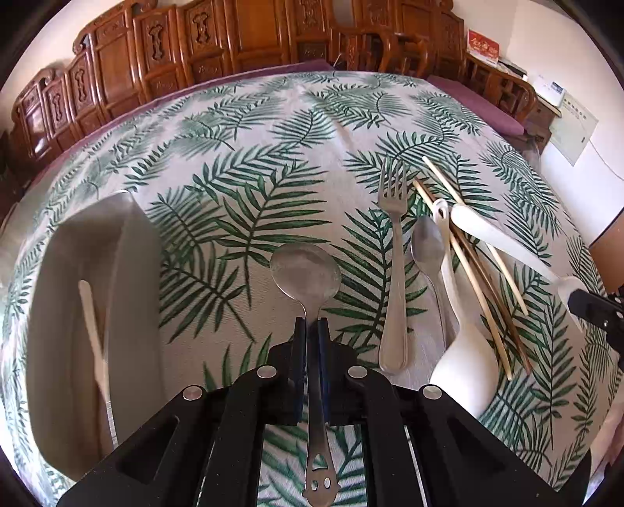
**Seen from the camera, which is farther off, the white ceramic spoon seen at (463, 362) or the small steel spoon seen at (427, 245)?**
The small steel spoon is the more distant one.

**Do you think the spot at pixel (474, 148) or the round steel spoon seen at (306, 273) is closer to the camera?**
The round steel spoon seen at (306, 273), I think.

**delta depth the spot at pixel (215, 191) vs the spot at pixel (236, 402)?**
Looks like 14.3 cm.

